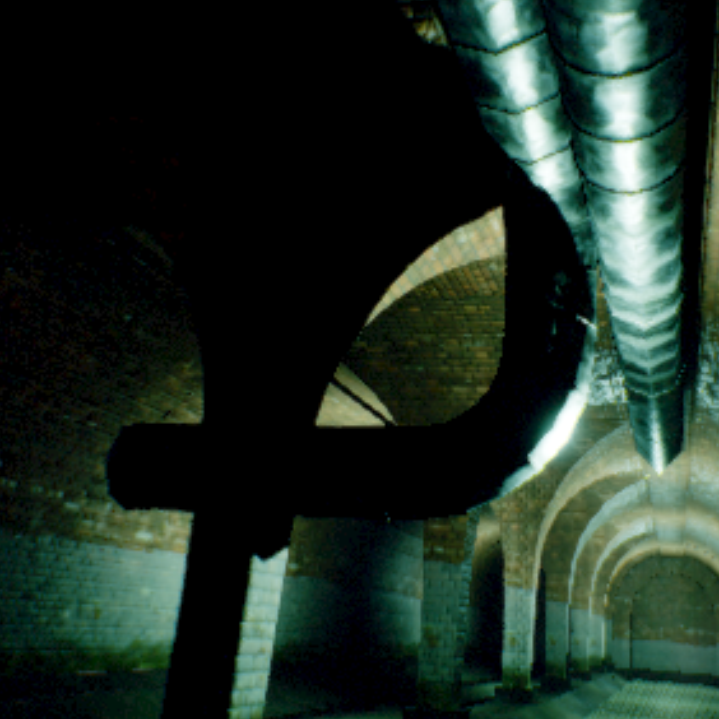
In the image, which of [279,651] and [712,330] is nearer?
[712,330]

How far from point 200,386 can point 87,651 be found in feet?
12.1

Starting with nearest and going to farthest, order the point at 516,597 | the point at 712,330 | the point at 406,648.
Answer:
1. the point at 712,330
2. the point at 516,597
3. the point at 406,648

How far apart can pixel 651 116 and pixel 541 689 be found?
15.8 metres

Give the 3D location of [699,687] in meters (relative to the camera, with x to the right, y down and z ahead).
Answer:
(12.74, 12.16, 29.28)

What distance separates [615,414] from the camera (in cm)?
1223

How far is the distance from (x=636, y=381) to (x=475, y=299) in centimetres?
190

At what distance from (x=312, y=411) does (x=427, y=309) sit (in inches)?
138

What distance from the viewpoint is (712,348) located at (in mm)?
8929

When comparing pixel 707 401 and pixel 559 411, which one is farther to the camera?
pixel 707 401

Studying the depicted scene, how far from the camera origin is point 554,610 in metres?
18.3

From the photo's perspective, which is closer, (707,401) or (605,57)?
(605,57)

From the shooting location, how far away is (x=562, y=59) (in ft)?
11.4

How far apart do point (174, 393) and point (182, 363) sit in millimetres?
693

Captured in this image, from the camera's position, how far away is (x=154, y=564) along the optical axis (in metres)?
12.6

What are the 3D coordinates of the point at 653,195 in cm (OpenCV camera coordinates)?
(164, -92, 432)

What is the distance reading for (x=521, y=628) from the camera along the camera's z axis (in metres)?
13.8

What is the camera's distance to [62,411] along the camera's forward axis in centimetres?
1040

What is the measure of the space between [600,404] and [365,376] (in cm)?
367

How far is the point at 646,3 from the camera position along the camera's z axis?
299 centimetres

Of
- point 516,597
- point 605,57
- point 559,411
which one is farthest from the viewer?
point 516,597

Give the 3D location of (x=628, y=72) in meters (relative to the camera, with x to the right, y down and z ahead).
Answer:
(1.16, -1.23, 3.34)

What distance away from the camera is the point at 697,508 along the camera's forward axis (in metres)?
19.5
